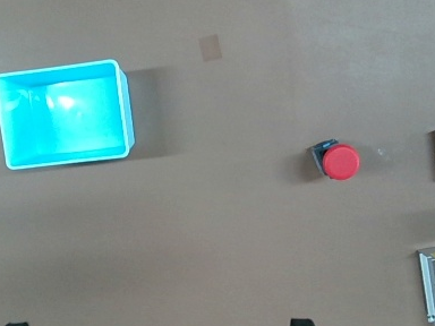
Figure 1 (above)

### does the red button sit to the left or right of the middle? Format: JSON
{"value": "right"}

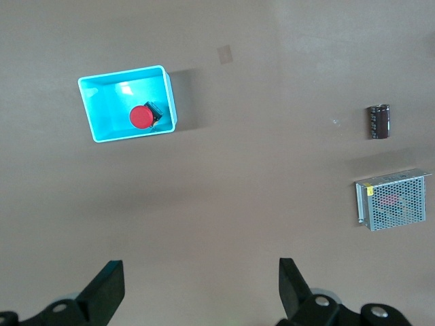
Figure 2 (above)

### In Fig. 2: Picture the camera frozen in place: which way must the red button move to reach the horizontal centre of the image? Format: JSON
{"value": "right"}

